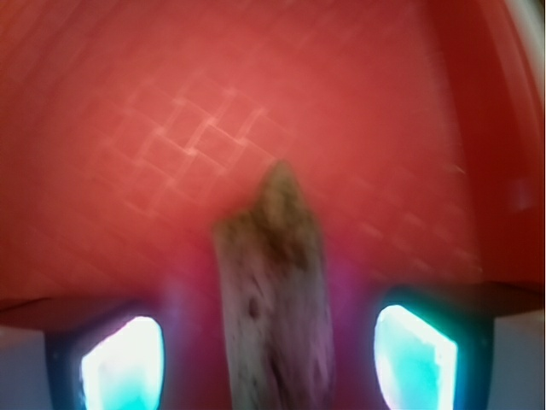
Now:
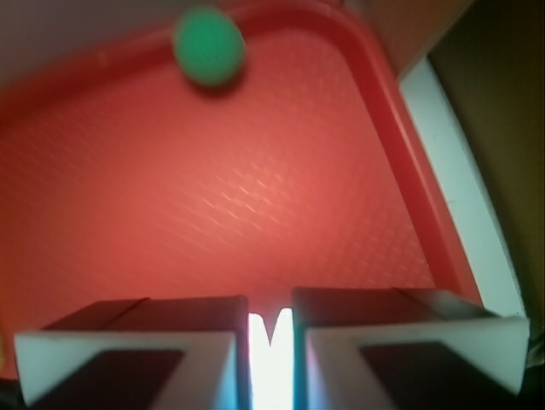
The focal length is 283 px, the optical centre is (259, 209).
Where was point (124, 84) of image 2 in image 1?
out of view
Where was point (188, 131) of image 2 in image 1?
out of view
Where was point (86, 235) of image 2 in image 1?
out of view
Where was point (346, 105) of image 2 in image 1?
out of view
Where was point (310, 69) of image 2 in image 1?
out of view
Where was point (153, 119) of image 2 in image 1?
out of view
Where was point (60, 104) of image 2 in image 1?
out of view
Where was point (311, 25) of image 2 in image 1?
out of view
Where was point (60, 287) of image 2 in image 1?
out of view
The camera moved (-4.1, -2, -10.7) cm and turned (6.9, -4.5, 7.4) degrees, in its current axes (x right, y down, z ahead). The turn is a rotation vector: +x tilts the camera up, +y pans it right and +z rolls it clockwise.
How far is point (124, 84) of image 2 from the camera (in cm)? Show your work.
Match in image 1: out of view, so can't triangulate
Estimated depth ≈ 17.7 cm
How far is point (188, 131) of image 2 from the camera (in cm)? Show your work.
Match in image 1: out of view, so can't triangulate
Estimated depth ≈ 17.7 cm
